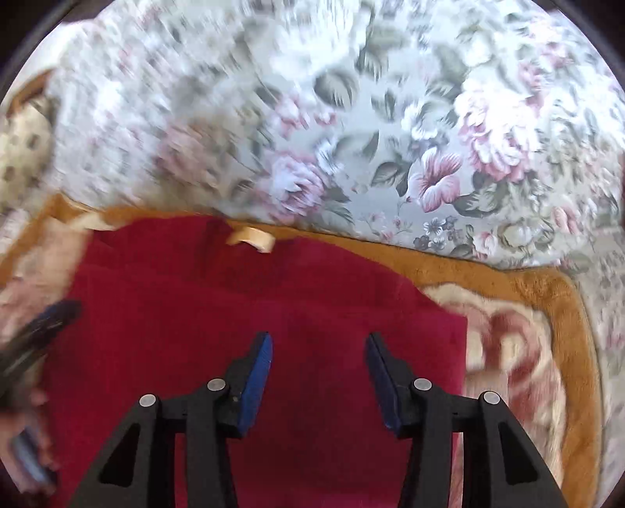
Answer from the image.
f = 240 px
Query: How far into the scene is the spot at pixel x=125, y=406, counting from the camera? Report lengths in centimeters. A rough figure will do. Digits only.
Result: 11
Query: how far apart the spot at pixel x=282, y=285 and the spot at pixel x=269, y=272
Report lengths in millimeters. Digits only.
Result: 22
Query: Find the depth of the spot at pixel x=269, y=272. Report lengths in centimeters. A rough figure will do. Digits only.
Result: 22
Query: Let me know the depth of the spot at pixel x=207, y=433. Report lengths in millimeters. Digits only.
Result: 52
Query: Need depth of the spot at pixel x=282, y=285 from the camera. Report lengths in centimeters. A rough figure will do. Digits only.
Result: 20
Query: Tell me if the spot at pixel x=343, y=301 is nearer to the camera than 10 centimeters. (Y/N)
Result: N
